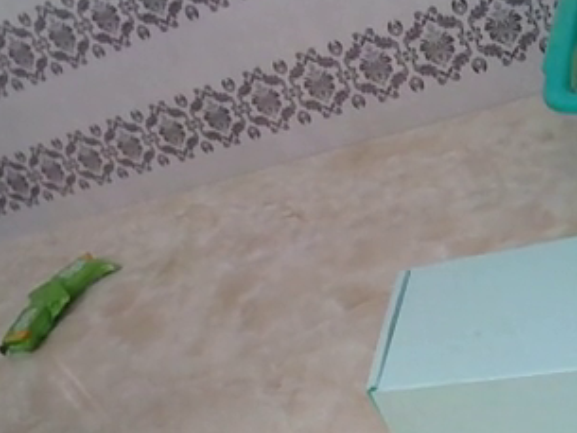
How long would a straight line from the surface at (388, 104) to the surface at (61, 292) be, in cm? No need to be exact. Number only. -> 36
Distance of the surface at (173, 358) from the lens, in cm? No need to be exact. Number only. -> 57
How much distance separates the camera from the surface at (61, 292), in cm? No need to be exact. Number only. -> 71
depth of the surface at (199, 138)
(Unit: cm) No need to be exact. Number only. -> 80
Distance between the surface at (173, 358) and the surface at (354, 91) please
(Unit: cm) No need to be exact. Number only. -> 31
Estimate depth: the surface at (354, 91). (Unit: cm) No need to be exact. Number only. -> 71
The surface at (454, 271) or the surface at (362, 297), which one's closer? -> surface at (454, 271)
